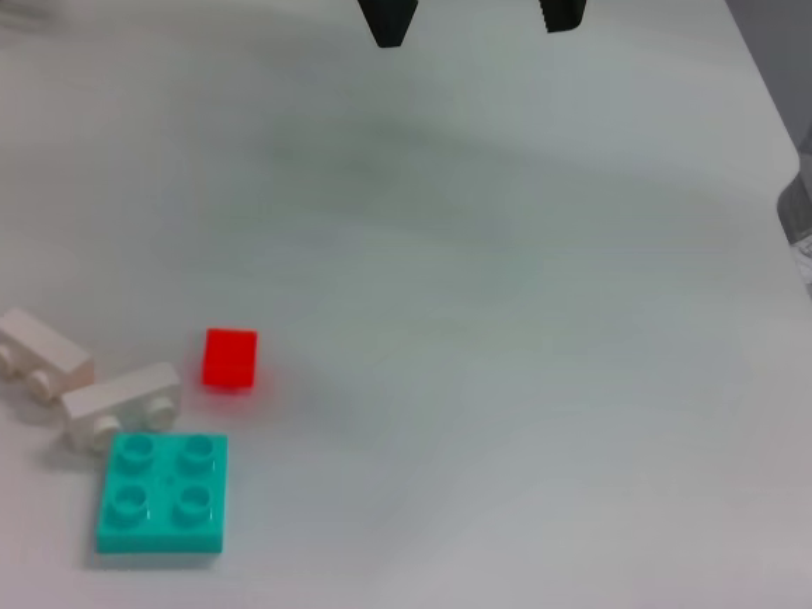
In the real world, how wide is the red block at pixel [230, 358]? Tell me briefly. Around 0.7 inches, I'd say.
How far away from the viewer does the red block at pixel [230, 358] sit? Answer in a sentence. The depth is 10.2 inches.
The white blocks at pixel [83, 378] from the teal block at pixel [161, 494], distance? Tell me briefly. Roughly 1.8 inches in a straight line.
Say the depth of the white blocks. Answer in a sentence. The white blocks sit about 9.8 inches away.
